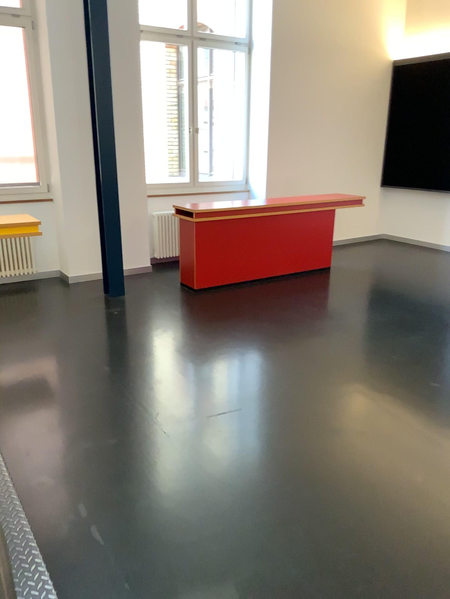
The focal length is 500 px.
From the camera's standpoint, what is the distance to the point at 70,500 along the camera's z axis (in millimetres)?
2225

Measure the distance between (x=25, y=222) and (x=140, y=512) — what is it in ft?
9.73

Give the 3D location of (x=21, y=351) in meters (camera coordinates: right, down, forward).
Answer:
(-1.56, 0.45, 3.82)

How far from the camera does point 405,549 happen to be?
2.00 m

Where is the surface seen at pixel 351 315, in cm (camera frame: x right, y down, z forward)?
(118, 21, 462)

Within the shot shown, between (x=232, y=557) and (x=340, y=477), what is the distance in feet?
2.36

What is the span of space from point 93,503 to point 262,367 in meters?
1.67

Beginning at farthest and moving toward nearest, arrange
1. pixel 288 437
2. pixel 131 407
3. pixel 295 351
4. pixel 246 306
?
pixel 246 306 → pixel 295 351 → pixel 131 407 → pixel 288 437

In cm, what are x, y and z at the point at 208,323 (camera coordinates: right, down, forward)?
(-14, 27, 445)

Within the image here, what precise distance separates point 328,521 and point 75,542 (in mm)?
1051

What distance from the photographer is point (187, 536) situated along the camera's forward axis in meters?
2.05

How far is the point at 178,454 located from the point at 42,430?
0.79 meters

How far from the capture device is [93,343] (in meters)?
3.95

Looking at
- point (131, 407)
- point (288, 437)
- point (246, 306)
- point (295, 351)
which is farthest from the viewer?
point (246, 306)

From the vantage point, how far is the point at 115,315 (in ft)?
15.0

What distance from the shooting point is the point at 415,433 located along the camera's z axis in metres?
2.79

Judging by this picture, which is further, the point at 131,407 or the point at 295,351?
the point at 295,351

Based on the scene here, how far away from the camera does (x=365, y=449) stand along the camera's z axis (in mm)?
2637

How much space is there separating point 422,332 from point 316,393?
154 cm

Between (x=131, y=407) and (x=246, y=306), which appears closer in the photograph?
(x=131, y=407)

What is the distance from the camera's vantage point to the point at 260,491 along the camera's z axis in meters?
2.32

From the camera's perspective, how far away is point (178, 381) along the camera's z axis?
3367 millimetres
